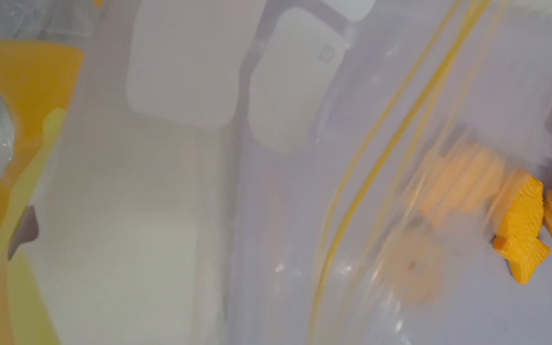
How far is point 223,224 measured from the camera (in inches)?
8.15

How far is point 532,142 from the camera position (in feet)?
0.875

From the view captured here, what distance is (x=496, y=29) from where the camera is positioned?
270 millimetres

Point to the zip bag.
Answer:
(176, 169)

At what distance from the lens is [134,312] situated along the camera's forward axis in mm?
195

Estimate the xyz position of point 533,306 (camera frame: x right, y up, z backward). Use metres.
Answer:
(0.161, -0.077, -0.263)

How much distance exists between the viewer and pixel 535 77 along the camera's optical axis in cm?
27.4

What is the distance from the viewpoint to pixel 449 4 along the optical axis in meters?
0.261

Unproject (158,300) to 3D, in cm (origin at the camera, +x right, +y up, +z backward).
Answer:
(-5.5, -5.5, -19.8)

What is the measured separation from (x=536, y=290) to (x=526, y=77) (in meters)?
0.129

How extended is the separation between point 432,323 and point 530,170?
11.2cm

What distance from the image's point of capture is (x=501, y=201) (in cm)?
25.6

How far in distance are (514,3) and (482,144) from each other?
100 mm

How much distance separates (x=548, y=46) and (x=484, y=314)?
175mm

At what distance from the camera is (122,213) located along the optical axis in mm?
195
